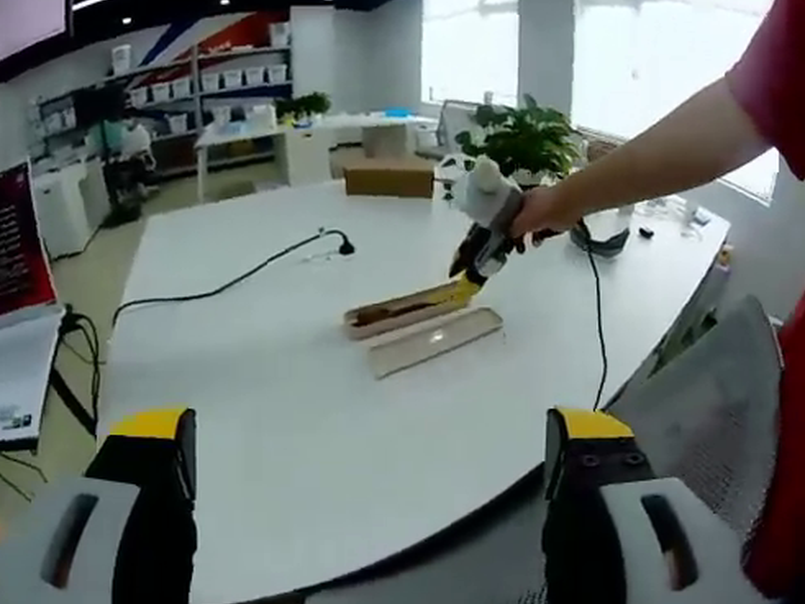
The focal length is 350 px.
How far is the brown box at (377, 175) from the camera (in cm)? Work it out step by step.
Actual size ≈ 29.7 cm
Edges: (344, 174), (433, 178)
Size in pixels = √((433 - 344)² + (178 - 174)²) = 89 px
Distance = focal length · actual size / size in pixels = 350 · 29.7 / 89 = 116.8 cm
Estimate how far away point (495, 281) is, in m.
0.677
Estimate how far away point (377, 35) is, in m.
5.430
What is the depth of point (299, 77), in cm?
539.3
